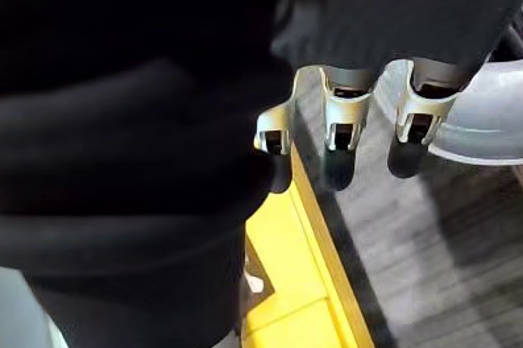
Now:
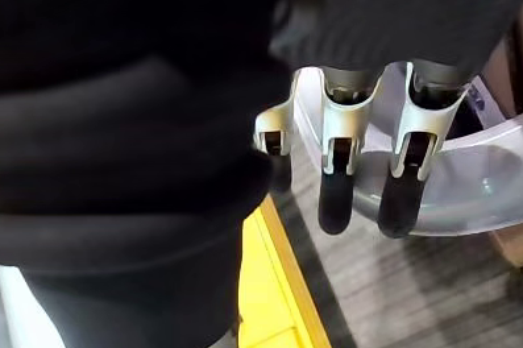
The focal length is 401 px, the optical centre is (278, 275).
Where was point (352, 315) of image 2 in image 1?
[383, 291]
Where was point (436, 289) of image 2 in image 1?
[472, 263]
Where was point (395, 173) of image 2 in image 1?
moved
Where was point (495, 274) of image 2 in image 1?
out of view
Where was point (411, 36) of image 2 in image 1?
on the gripper
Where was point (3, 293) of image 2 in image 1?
hidden
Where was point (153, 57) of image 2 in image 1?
on the gripper
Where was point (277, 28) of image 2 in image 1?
on the gripper
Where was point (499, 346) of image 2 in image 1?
out of view
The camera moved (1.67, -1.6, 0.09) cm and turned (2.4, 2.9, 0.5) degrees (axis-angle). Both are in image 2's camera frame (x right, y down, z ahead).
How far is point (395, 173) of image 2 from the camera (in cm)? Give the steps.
In image 1: it moved, so can't triangulate
Depth: about 13.3 cm
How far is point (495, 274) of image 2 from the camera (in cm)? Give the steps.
In image 1: out of view, so can't triangulate
Depth: about 56.5 cm
